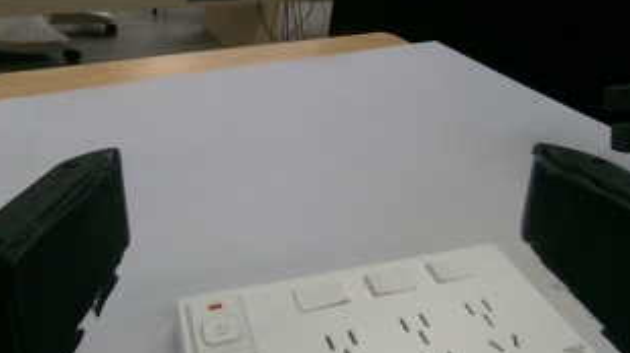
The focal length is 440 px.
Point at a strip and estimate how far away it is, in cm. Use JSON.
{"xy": [376, 321], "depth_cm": 23.3}
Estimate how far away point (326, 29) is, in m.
1.888
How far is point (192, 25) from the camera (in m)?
2.246
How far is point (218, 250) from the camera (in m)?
0.293
